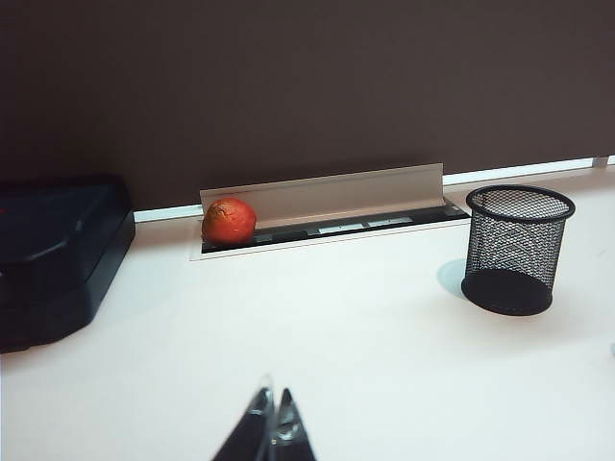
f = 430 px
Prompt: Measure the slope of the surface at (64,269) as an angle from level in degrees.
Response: 89

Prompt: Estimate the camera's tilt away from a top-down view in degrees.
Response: 66

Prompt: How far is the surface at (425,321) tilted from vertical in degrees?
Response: 90

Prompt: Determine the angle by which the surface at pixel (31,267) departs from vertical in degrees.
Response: 5

